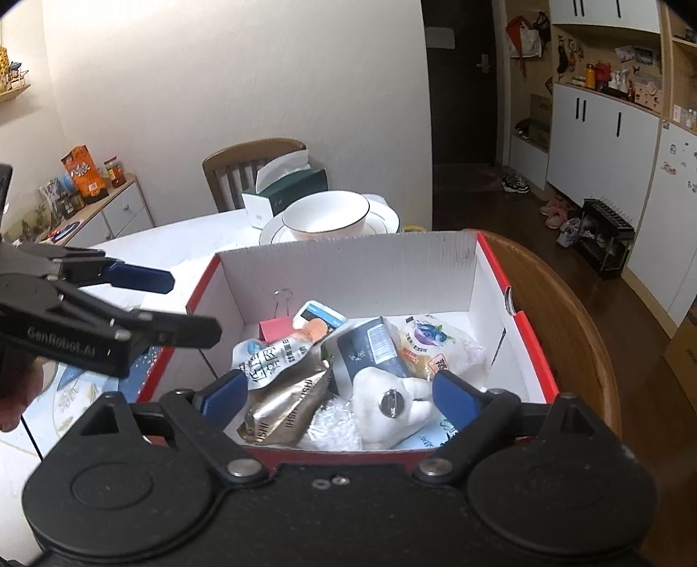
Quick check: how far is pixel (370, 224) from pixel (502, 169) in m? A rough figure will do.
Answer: 2.79
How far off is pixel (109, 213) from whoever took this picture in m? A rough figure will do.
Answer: 1.01
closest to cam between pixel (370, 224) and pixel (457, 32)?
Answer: pixel (370, 224)
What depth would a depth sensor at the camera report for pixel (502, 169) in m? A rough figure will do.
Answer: 2.60
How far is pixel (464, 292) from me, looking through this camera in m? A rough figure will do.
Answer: 0.35
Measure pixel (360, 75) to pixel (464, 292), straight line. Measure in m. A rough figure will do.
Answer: 1.07
